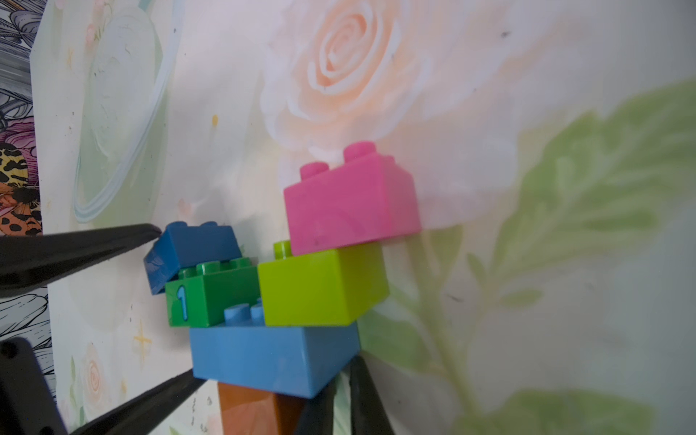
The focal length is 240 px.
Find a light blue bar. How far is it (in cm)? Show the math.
Pixel: (271, 358)
Endpoints: (274, 327), (274, 392)
Size in the image = 392 − 327 = 65 px
Physical size ≈ 2.0 cm
Distance = focal length × physical size ÷ size in the image = 240 × 2.0 ÷ 65 = 7.4 cm
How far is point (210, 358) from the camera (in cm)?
9.4
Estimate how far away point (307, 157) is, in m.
0.110
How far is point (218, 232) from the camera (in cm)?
12.8
